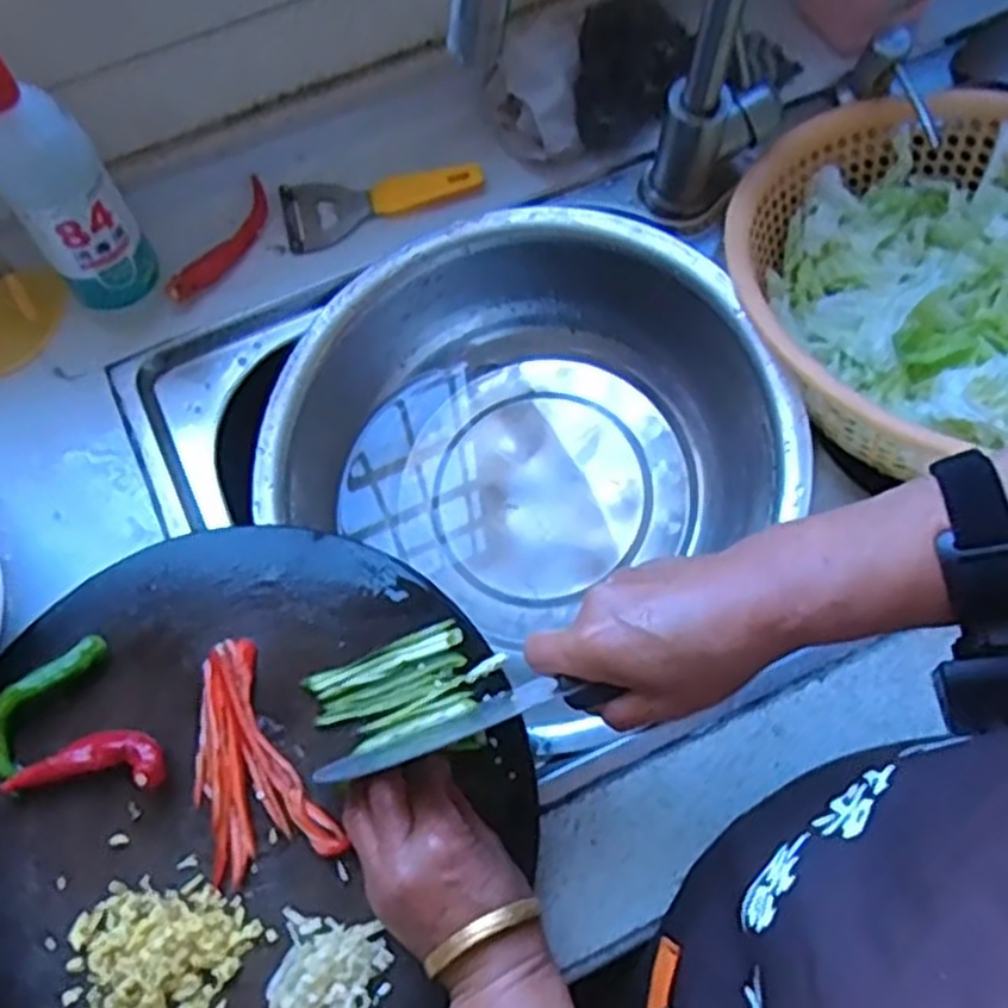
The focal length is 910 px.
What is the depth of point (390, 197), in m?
0.663
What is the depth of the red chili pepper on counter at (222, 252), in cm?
65.2
